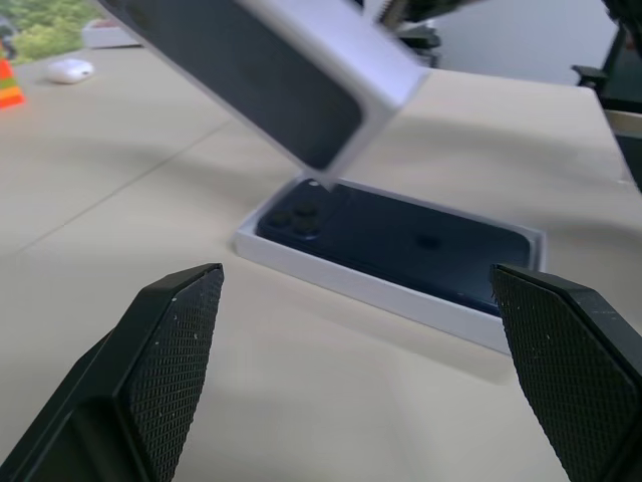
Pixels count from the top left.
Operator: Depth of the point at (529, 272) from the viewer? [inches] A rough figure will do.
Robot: 4 in
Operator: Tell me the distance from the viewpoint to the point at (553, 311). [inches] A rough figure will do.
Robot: 3 in
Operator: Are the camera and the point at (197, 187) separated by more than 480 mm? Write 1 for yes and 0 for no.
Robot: 0
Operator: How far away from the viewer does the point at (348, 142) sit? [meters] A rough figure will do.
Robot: 0.18 m
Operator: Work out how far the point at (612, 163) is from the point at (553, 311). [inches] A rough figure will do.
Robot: 15 in
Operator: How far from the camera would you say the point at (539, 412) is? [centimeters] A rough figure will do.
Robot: 8 cm
